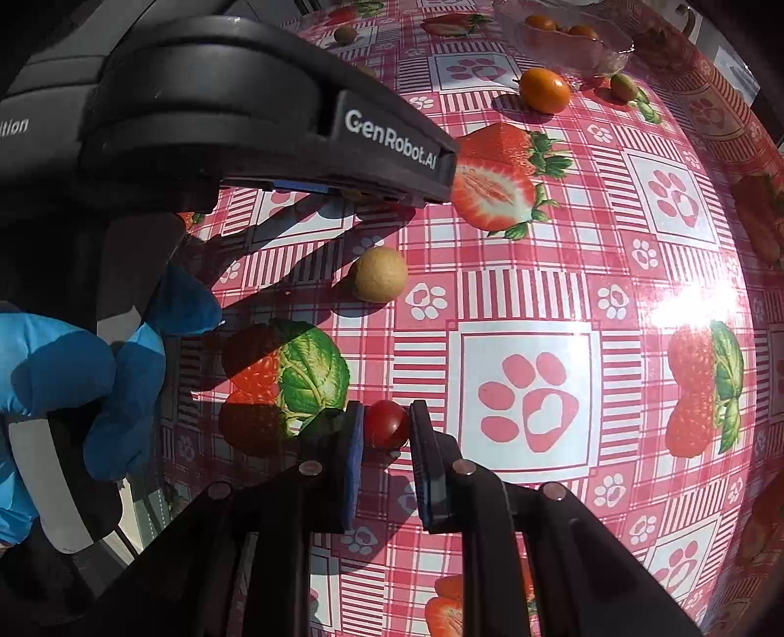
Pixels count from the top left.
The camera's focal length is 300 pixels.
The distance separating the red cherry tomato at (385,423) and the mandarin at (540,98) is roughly 20 centimetres.
